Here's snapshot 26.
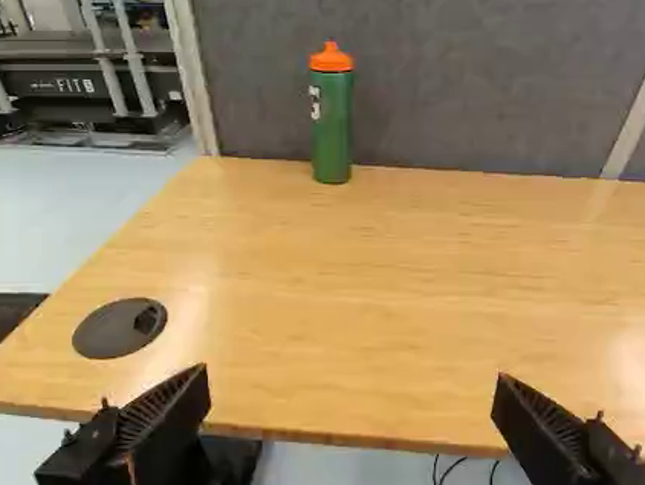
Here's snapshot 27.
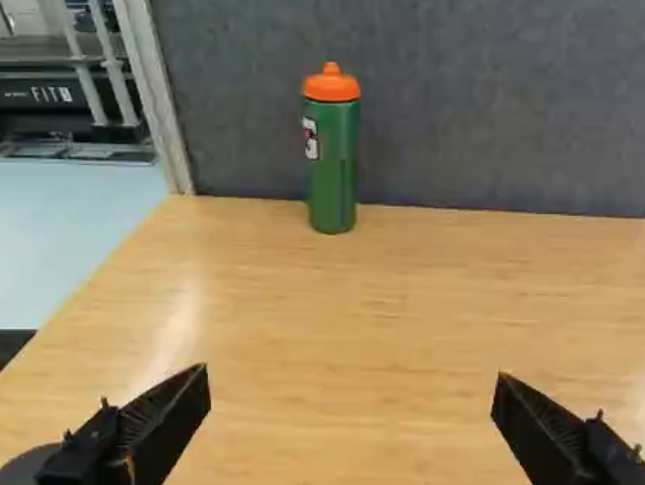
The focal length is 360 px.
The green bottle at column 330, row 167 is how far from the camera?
51.5 centimeters
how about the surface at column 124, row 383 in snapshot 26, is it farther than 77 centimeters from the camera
nope
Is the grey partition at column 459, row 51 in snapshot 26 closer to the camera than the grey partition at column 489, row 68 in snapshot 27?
nope
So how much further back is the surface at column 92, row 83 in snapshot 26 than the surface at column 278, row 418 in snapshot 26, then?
244.2 centimeters
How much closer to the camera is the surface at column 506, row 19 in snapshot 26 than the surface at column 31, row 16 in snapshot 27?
501.6 centimeters
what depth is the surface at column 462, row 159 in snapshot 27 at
62.0 centimeters
